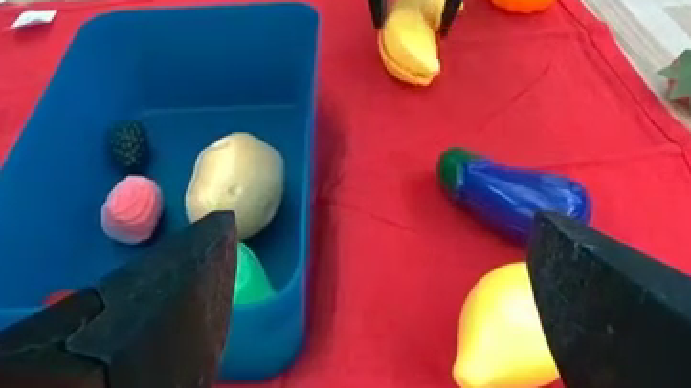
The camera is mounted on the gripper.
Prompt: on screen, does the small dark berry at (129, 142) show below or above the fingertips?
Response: above

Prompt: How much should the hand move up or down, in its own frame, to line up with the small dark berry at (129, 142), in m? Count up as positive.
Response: -0.060

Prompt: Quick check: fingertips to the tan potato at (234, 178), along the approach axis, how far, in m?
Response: 0.158

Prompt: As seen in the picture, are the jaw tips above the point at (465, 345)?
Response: yes

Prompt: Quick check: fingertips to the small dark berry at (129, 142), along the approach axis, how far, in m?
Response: 0.210

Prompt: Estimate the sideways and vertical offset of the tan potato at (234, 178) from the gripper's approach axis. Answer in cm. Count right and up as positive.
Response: [-5.4, -5.8]

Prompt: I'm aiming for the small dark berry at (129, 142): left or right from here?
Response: left

